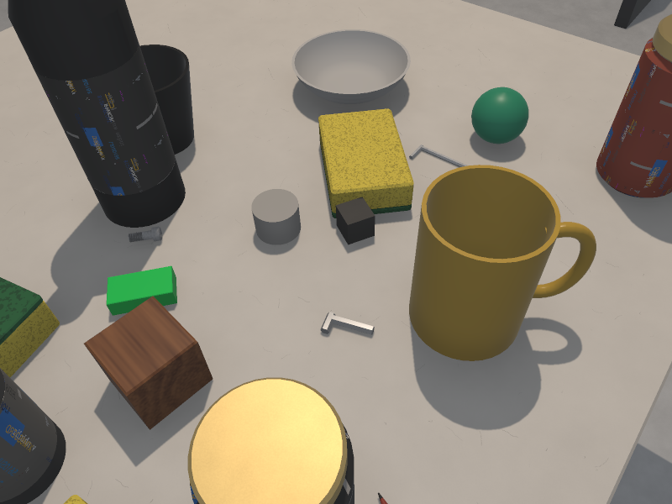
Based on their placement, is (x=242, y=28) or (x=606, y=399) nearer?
(x=606, y=399)

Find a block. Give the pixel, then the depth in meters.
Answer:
(355, 220), 0.467 meters

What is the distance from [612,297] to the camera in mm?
441

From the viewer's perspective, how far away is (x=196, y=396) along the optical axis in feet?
1.302

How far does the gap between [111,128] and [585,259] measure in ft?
1.162

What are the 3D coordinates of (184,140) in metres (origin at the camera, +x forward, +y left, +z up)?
(0.564, 0.152, 0.111)

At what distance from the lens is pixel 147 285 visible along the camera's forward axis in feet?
1.450

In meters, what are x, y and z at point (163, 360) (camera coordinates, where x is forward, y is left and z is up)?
(0.355, 0.109, -0.069)

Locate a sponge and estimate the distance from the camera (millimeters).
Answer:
(365,160), 503 millimeters

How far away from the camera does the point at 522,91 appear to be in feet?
2.037

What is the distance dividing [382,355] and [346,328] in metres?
0.036

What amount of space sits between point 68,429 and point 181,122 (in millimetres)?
296

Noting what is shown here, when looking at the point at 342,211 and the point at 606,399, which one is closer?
the point at 606,399

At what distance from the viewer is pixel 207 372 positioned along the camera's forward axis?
393 millimetres

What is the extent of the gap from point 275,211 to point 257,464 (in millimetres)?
259

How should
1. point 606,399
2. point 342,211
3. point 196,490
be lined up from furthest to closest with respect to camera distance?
point 342,211 → point 606,399 → point 196,490

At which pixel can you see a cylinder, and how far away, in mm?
(276, 216), 468 mm

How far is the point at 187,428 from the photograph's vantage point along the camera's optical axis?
382 mm

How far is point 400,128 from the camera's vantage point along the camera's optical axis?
23.03 inches

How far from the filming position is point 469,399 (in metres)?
0.389
